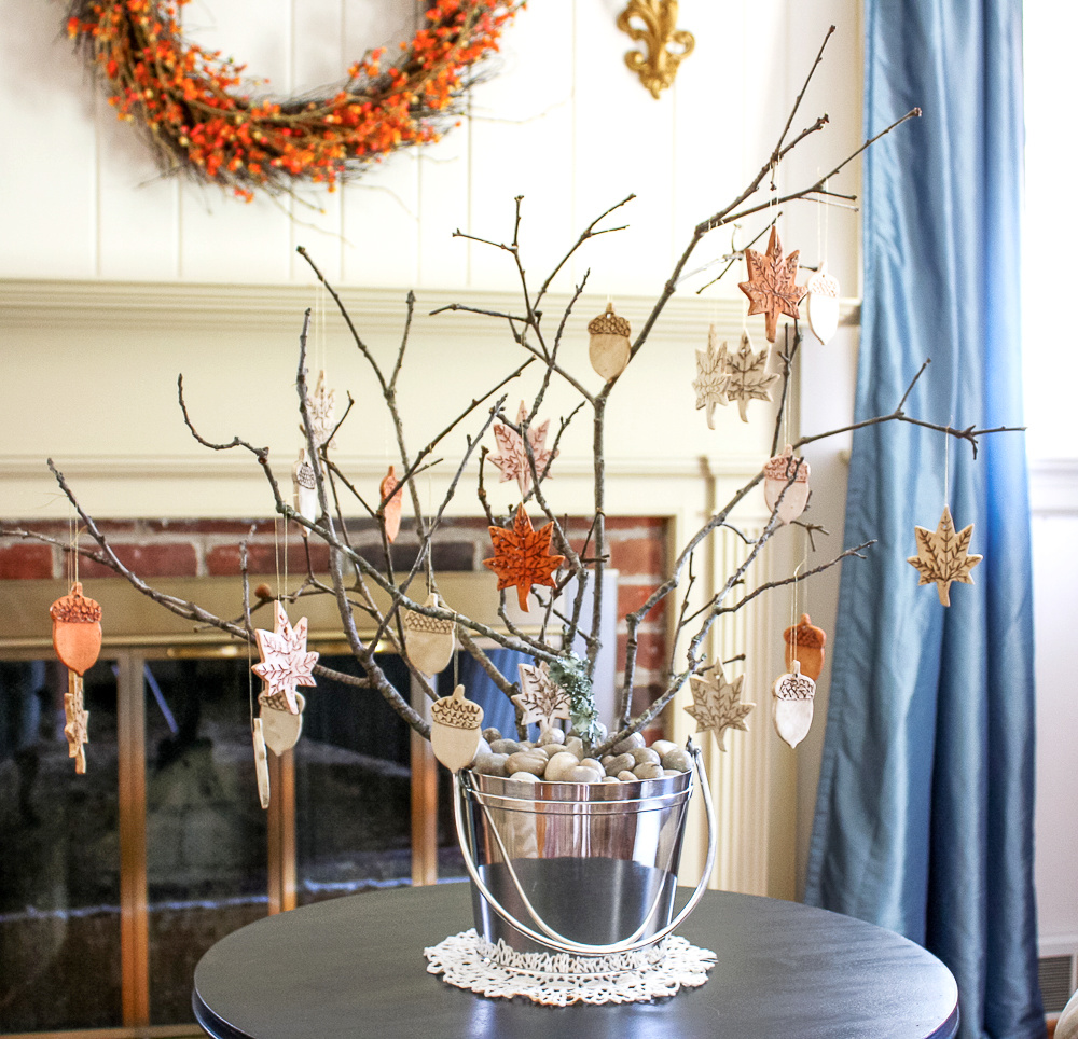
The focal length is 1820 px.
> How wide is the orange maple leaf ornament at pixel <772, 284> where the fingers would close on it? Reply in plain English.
I'd put it at 0.05 metres.
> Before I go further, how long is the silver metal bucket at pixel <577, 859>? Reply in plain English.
Roughly 0.20 metres at its longest.
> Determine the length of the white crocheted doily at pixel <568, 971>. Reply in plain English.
Probably 0.23 metres.
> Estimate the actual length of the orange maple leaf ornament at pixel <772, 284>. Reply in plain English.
0.09 metres or so.
